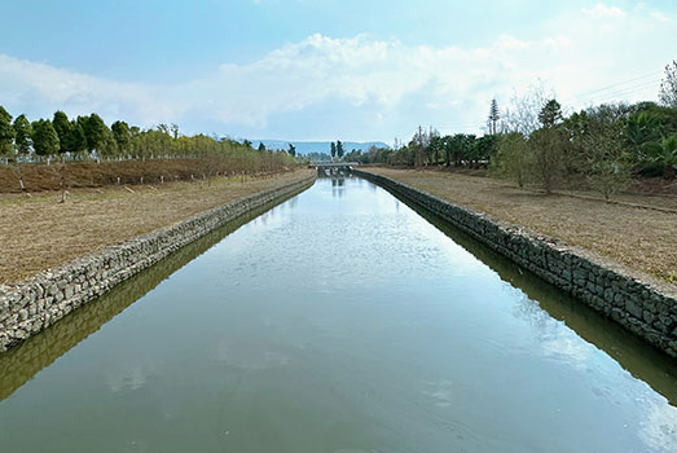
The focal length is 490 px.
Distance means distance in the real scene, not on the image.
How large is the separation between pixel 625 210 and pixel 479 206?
4.59 m

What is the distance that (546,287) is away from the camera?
9.09 meters

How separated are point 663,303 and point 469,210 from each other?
10869mm

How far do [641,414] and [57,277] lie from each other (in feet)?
24.6

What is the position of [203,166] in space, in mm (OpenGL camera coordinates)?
(-10668, 4788, -38518)

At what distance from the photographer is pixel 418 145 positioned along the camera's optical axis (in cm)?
6822

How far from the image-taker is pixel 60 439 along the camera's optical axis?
165 inches

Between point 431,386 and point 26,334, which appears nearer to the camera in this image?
point 431,386

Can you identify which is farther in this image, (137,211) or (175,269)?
(137,211)

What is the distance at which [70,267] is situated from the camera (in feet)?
25.5

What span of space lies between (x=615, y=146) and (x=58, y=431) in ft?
64.0

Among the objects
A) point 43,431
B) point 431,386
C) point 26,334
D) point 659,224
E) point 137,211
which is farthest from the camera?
point 137,211

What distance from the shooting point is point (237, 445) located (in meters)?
4.08

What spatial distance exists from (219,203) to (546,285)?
14965 mm

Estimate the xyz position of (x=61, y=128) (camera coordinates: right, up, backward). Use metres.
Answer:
(-26.27, 9.29, -45.66)

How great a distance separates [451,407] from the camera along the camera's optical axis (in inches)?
186

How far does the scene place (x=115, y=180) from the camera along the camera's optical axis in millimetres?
32647

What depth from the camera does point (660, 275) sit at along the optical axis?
6900 mm

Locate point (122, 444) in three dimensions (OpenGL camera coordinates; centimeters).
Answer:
(-181, -182, -409)

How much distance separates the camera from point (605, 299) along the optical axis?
7.30m

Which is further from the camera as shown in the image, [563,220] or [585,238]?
[563,220]

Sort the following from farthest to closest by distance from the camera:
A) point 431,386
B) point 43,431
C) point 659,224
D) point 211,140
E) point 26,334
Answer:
point 211,140, point 659,224, point 26,334, point 431,386, point 43,431

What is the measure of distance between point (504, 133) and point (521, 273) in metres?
24.2
